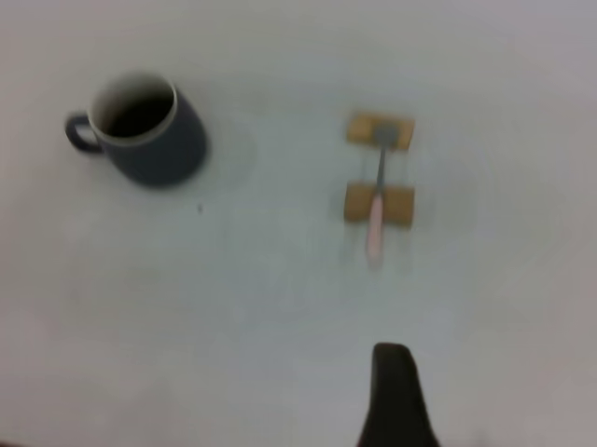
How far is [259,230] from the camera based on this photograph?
51.6 cm

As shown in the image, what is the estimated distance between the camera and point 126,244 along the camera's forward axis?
52.6cm

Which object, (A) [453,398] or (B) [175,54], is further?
(B) [175,54]

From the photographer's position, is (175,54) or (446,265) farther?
(175,54)

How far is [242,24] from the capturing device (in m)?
0.607

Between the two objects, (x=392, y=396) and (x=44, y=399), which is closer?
(x=392, y=396)

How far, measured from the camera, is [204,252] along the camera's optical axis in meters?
0.514

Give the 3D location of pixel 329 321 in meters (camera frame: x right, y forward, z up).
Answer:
(0.030, 0.479, -0.079)

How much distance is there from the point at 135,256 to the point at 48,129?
175 millimetres

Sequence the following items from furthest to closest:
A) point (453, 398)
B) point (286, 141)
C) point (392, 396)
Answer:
1. point (286, 141)
2. point (453, 398)
3. point (392, 396)

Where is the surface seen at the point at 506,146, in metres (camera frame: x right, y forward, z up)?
(0.194, 0.522, 0.075)

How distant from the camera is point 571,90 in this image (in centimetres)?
53.6

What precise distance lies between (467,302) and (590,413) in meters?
0.120

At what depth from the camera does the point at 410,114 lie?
545mm

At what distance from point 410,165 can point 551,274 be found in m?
0.152

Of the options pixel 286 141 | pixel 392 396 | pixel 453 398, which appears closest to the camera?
pixel 392 396

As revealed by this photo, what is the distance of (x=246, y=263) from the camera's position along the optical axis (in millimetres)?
506

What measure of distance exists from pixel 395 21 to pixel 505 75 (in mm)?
124

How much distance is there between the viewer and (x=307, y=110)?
0.559 meters

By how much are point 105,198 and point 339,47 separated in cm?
27.8

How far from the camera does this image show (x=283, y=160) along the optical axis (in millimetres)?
541

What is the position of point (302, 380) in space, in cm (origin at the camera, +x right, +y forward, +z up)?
(0.7, 46.4, -12.4)

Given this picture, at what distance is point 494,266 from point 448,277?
0.040 meters
